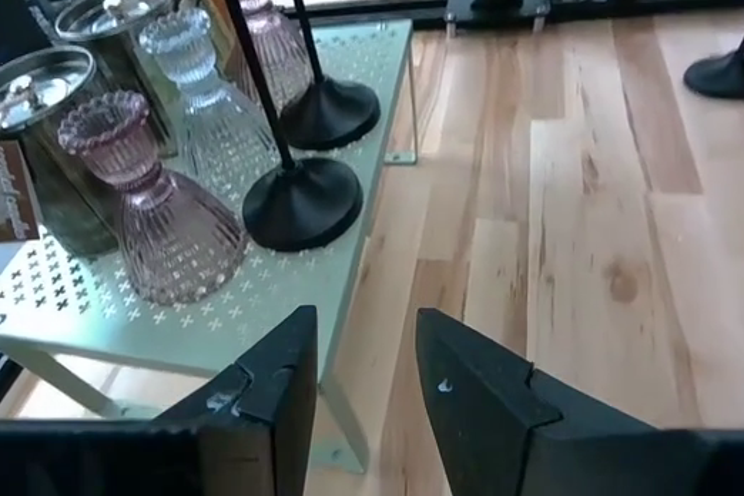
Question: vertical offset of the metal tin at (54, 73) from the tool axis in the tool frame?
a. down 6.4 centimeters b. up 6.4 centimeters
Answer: b.

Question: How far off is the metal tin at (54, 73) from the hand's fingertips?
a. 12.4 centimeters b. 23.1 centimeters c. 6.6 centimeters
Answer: b.

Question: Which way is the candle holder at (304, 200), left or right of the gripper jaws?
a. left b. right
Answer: a.

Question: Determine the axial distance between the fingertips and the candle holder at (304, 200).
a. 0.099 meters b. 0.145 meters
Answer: b.

